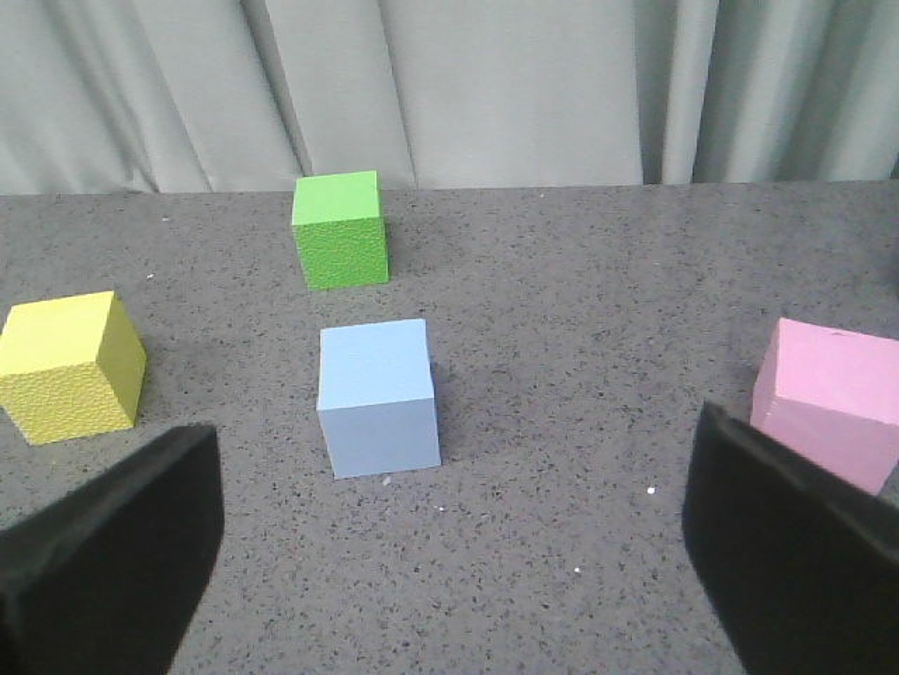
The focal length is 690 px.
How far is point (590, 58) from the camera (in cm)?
52.7
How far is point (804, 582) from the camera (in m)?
0.076
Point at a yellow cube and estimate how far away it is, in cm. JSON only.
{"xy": [73, 357], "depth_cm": 38.4}
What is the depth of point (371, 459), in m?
0.378
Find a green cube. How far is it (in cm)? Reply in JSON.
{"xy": [339, 221], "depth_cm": 47.2}
